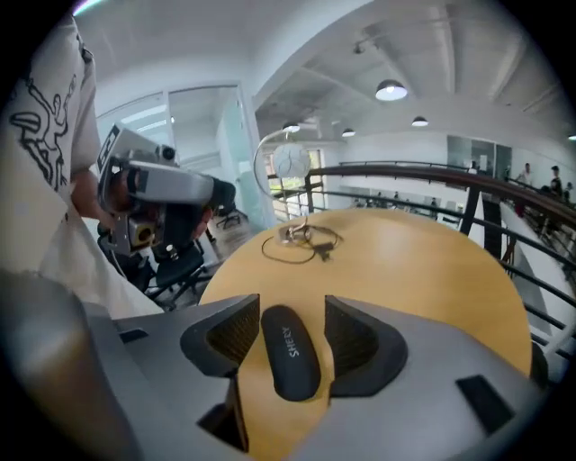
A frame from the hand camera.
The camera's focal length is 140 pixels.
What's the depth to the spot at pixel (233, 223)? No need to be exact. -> Approximately 312 centimeters.
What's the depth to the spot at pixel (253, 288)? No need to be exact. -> Approximately 35 centimeters.
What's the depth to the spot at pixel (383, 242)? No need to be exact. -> Approximately 42 centimeters.
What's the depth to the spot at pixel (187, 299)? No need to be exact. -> Approximately 123 centimeters.
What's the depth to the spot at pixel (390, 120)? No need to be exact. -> Approximately 330 centimeters.
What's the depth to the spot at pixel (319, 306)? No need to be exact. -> Approximately 27 centimeters.
